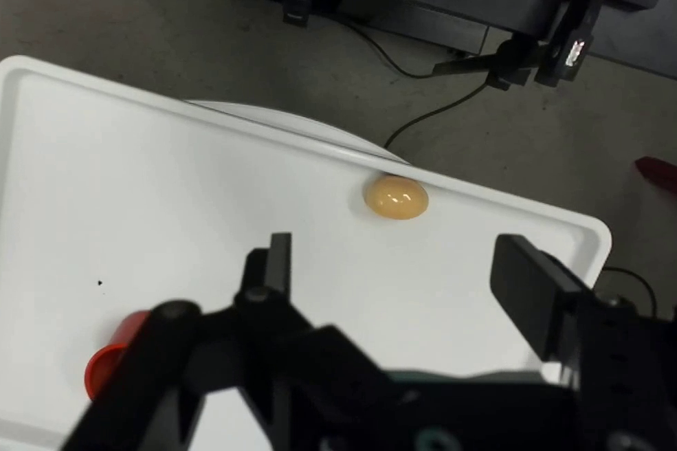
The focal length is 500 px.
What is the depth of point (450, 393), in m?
0.09
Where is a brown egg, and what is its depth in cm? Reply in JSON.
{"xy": [397, 199], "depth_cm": 52.0}
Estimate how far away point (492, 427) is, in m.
0.09
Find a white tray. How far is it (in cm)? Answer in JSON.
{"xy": [141, 185], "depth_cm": 56.0}
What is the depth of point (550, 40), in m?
0.38
